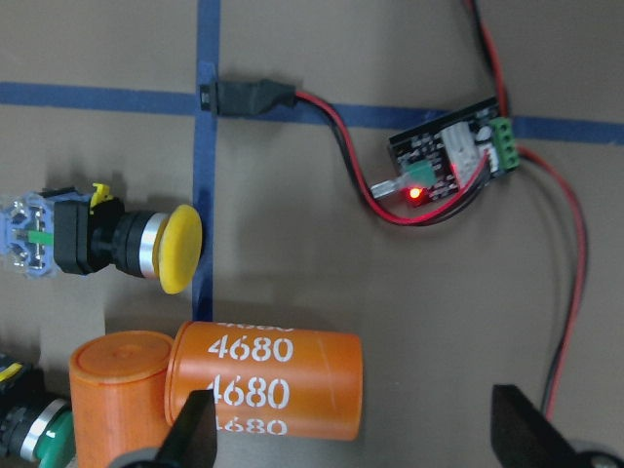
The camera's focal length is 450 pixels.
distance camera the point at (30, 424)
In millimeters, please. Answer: 212 millimetres.
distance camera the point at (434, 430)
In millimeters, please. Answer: 239 millimetres.
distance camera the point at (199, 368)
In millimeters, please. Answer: 189 millimetres.
